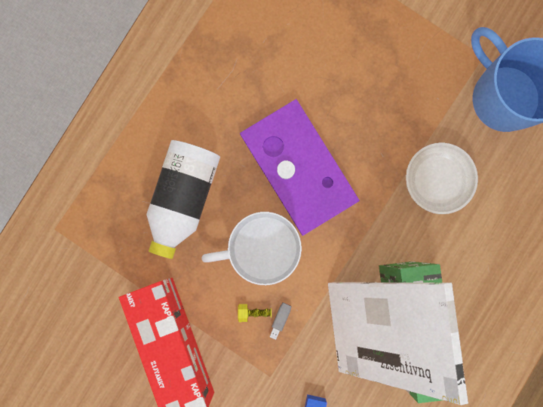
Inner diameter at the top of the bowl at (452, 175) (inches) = 3.2
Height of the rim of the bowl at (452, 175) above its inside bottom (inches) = 0.7
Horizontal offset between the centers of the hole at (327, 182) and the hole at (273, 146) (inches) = 3.1
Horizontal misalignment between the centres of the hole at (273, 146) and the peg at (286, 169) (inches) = 1.3
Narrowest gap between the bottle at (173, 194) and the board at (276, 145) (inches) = 1.5
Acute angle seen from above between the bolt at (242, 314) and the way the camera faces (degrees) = 89
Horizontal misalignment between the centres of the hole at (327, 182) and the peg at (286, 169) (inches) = 2.1
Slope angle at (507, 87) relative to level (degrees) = 0
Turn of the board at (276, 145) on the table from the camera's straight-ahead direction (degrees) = 30
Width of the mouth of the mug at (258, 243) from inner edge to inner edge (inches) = 3.2
